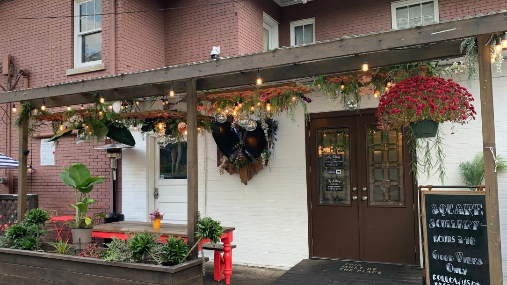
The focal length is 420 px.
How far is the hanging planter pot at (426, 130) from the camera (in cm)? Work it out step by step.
Endpoints: (410, 129), (438, 127)
True size: about 28.7 cm
Apparent size = sqrt((438 - 410)^2 + (129 - 127)^2) = 28 px
Distance = focal length * true size / apparent size = 420 * 28.7 / 28 = 430.5 cm
